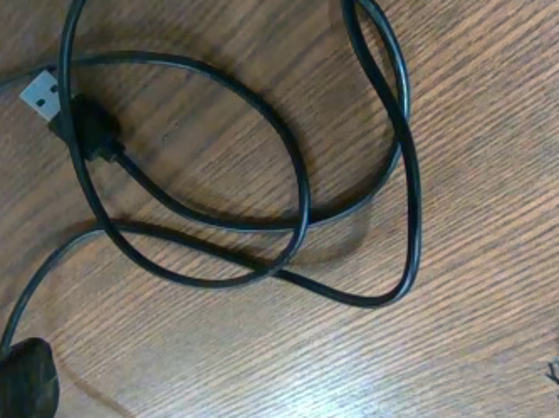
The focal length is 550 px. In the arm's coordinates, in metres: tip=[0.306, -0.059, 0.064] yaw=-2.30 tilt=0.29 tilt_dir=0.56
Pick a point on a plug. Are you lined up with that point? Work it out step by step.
Plug: pixel (96, 123)
Where the gripper would land: (391, 208)
Offset right in the picture ≈ -0.094 m
Offset up in the picture ≈ 0.020 m
Picture right, in the arm's axes = (cos(yaw), sin(yaw)) = (cos(-2.30), sin(-2.30)) = (-0.666, -0.746)
Picture up, in the arm's axes = (-sin(yaw), cos(yaw)) = (0.746, -0.666)
Move = offset right × picture right + offset up × picture up = -0.094 × (-0.666, -0.746) + 0.020 × (0.746, -0.666) = (0.078, 0.057) m
New position = tip + move = (0.306, -0.059) + (0.078, 0.057) = (0.384, -0.002) m
Distance to move = √(0.078² + 0.057²) = 0.097 m
Lined up (within 0.02 m)? 0.097 ≥ 0.02, so no
